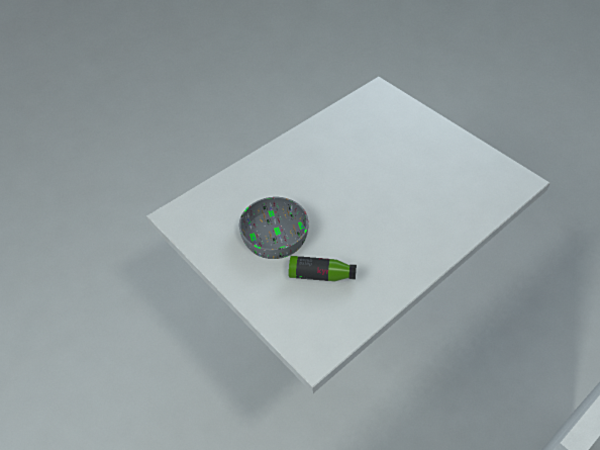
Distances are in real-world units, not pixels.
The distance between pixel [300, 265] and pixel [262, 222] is 17 centimetres.
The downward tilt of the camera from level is 50 degrees.
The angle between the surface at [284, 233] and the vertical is 90 degrees.
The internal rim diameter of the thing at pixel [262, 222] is 14 centimetres.
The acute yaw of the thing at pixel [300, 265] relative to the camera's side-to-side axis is 7 degrees.
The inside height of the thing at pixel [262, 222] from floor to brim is 4 centimetres.
